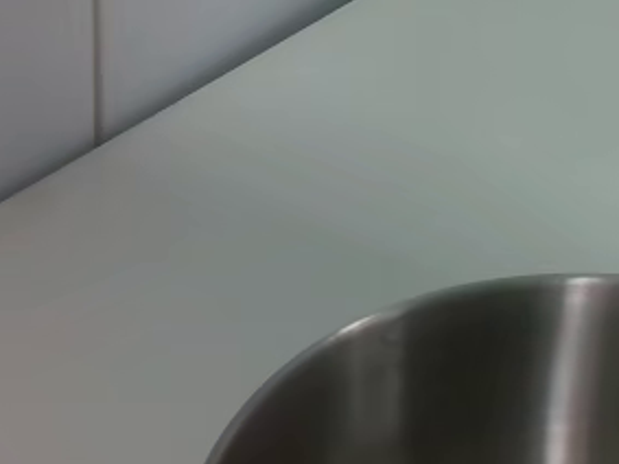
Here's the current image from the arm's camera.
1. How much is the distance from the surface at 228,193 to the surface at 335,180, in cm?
4.7 centimeters
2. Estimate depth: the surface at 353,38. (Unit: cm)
69.3 centimeters
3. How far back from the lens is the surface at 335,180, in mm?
565 millimeters
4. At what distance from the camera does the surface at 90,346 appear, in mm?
460 millimeters
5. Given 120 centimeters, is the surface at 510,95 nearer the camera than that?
Yes
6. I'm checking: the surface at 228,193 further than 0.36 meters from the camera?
Yes
